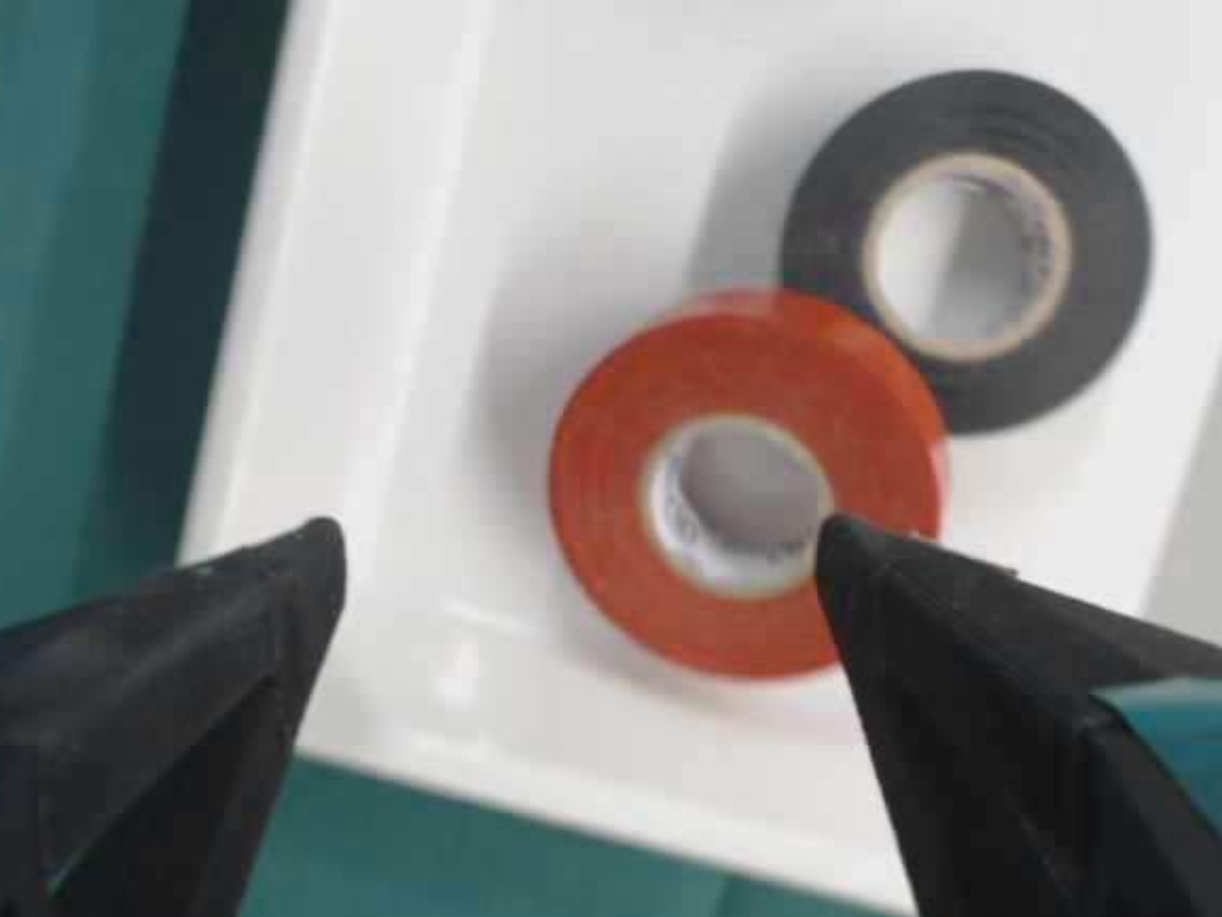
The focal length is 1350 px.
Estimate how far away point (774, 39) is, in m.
0.264
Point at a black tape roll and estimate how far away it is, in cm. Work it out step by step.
Location: (987, 128)
Opposite edges: (850, 121), (1112, 352)
Size in the image = √((1112 - 850)² + (352 - 121)²) = 349 px
Physical size ≈ 6.4 cm
Distance from the camera = focal length · physical size / size in the image = 1350 · 6.4 / 349 = 24.8 cm
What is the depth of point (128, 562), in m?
0.289
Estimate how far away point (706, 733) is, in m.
0.280
